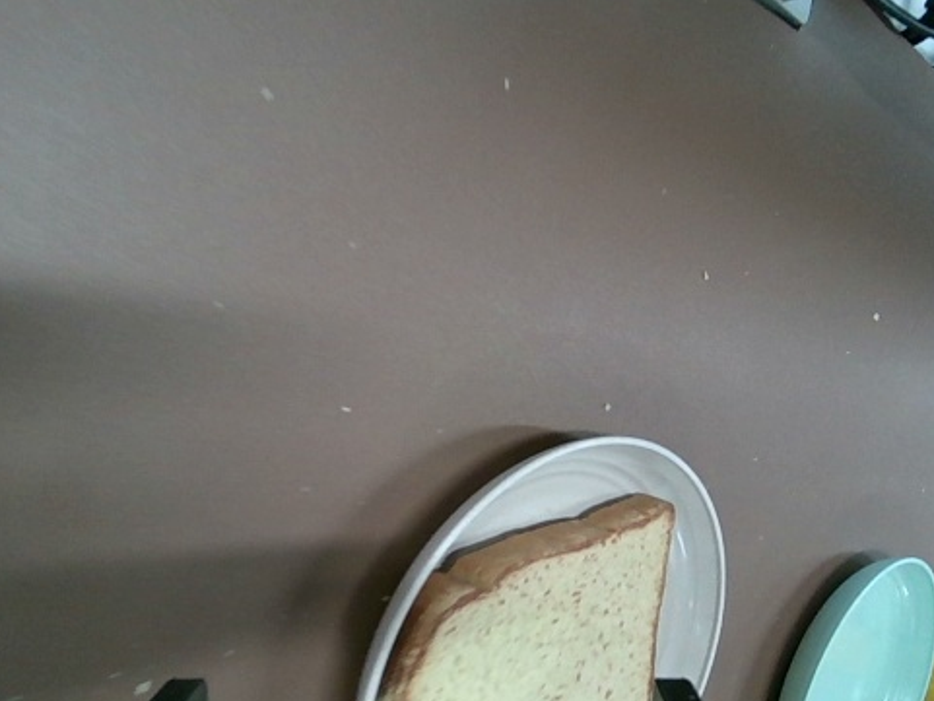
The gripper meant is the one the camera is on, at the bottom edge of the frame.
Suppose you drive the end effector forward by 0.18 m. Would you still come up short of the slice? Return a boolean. false
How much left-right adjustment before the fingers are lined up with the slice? right 0.026 m
